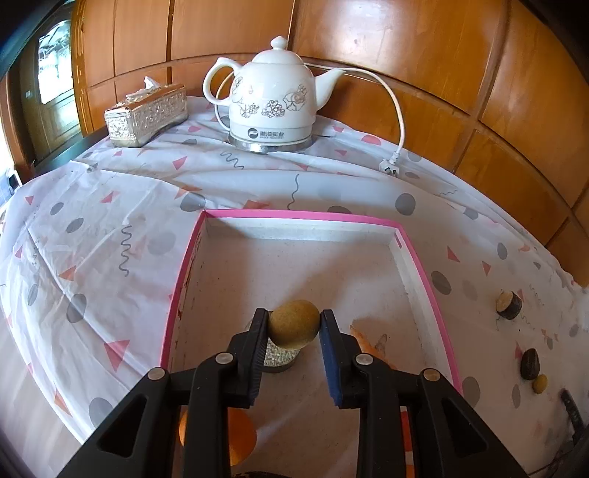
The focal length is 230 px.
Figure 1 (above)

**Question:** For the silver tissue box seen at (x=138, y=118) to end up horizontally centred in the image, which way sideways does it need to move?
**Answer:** right

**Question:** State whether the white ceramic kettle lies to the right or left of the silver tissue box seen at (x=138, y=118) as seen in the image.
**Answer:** right

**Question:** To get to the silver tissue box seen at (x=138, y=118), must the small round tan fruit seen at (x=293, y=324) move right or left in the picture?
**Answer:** left

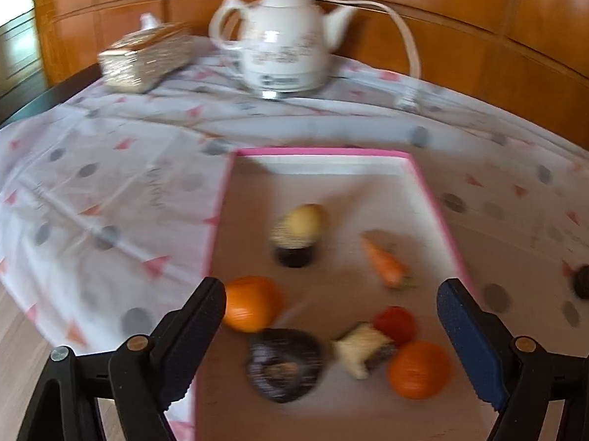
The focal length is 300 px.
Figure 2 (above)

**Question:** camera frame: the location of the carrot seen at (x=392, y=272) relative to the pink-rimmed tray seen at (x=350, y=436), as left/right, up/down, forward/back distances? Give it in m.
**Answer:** 0.033 right, 0.091 up and 0.077 forward

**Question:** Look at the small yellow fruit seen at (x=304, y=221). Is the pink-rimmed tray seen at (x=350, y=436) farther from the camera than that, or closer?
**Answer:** closer

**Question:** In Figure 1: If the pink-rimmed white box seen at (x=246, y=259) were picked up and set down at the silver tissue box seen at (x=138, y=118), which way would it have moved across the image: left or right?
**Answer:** left

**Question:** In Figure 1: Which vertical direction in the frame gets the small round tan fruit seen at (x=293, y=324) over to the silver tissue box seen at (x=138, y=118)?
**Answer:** up

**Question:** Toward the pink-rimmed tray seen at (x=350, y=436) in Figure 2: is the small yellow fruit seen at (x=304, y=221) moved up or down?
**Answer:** down

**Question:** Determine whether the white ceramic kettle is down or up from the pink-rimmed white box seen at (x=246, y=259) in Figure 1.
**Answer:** up

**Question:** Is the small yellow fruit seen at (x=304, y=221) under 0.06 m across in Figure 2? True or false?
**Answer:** True

